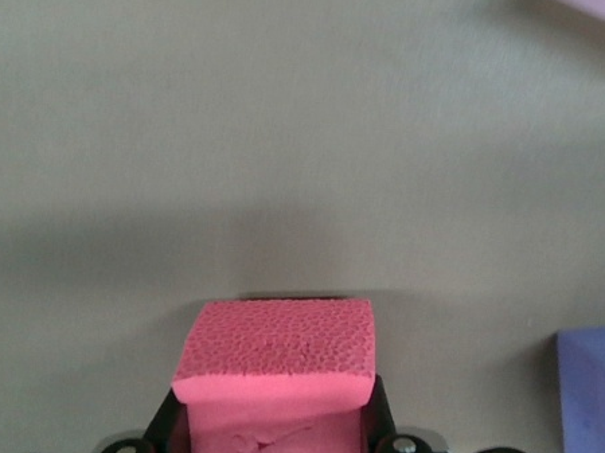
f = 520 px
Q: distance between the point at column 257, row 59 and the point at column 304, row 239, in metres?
Around 0.071 m
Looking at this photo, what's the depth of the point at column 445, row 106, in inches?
Around 7.7 in
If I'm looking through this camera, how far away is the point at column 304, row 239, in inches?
Around 8.0 in
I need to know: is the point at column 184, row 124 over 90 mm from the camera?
Yes
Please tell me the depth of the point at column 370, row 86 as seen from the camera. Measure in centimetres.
Around 19.4 cm
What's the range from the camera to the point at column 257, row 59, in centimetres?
Around 19.4 cm
